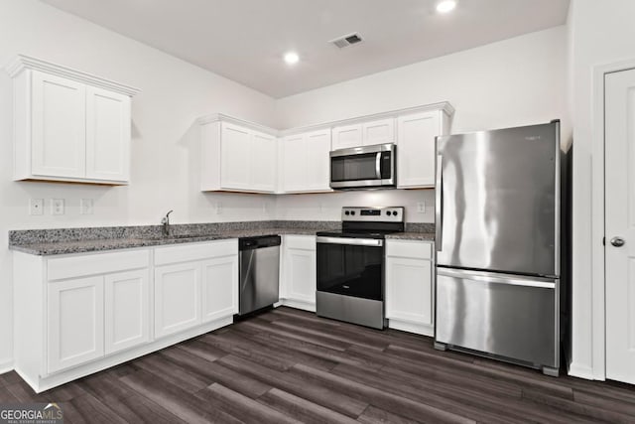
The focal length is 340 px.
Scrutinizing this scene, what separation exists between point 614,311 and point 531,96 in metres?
2.00

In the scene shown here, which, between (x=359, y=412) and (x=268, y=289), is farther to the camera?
(x=268, y=289)

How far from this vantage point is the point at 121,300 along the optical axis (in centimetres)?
256

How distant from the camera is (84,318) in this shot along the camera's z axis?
92.7 inches

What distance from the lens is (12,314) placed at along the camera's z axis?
251cm

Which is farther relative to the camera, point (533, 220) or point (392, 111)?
point (392, 111)

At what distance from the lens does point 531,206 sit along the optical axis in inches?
99.1

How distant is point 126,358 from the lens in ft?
8.71

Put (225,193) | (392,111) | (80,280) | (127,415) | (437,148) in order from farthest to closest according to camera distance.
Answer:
1. (225,193)
2. (392,111)
3. (437,148)
4. (80,280)
5. (127,415)

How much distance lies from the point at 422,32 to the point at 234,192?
2640 millimetres

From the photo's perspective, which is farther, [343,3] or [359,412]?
[343,3]

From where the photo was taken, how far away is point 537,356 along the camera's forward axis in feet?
8.20

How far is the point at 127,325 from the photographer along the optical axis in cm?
260

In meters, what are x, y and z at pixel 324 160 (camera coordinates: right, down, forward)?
(0.09, -0.63, 4.14)

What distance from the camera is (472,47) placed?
3504 millimetres

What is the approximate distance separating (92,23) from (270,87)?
7.03 ft

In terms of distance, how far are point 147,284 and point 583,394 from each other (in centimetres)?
319

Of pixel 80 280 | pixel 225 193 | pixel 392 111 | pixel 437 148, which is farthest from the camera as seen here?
pixel 225 193

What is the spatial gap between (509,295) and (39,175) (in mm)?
3554

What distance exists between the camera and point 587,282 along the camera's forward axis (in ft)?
7.89

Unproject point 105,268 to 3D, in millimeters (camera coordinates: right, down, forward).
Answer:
(-1531, 409, 2455)

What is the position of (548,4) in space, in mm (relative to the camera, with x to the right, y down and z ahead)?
(1871, -1682, 2756)

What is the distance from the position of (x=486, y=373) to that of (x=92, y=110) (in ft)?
11.8
